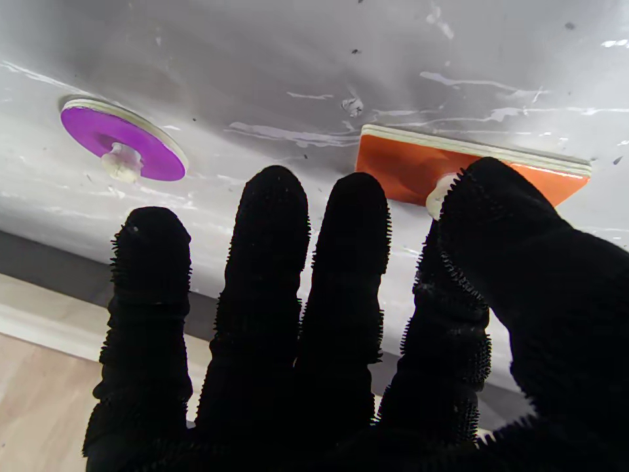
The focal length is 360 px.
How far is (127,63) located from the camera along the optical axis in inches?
3.49

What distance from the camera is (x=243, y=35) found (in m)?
0.072

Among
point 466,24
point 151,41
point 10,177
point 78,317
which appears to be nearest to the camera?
point 466,24

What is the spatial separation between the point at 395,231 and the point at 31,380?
18.70 inches

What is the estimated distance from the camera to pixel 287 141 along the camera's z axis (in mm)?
103

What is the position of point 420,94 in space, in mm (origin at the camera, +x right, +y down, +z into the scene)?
(22, -29, 75)

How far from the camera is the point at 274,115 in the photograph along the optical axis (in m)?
0.094

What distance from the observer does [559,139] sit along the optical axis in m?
0.077

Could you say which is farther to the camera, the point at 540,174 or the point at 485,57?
the point at 540,174

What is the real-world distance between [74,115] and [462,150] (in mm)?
118

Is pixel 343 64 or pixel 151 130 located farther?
pixel 151 130

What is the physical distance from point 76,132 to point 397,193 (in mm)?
112

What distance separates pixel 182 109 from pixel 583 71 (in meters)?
0.093

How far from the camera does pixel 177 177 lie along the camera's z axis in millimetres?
139

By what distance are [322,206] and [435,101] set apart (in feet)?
0.221

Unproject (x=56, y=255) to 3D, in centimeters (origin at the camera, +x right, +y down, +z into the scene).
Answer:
(-32.4, 2.5, 44.3)

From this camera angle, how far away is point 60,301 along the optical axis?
17.02 inches

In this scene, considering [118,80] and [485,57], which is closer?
[485,57]

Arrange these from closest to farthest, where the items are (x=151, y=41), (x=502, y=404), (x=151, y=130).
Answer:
(x=151, y=41) → (x=151, y=130) → (x=502, y=404)

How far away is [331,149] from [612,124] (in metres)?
0.062

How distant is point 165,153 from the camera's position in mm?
123

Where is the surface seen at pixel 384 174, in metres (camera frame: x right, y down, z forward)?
(0.021, -0.018, 0.105)

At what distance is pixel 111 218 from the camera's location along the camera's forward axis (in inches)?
9.43
